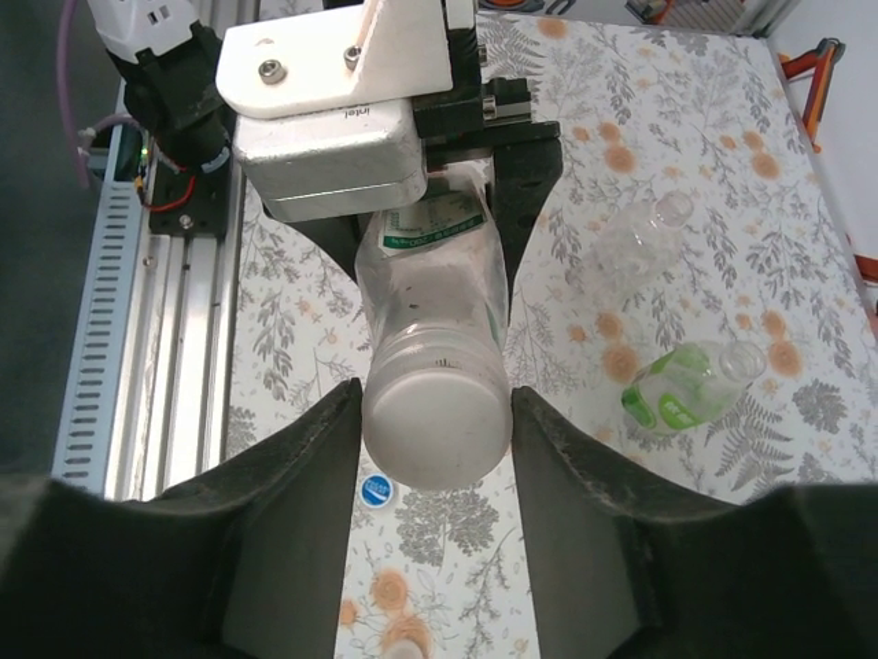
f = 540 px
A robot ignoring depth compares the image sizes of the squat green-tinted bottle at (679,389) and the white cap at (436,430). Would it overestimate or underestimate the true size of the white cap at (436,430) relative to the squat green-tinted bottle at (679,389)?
Overestimate

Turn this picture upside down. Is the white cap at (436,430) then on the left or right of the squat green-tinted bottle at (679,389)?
Right

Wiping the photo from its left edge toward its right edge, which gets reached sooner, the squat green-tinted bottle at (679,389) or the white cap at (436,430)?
The white cap

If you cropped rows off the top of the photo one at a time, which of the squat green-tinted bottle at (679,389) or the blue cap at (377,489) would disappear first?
The squat green-tinted bottle

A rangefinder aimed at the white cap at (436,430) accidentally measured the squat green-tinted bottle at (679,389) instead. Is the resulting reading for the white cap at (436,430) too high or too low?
Too high

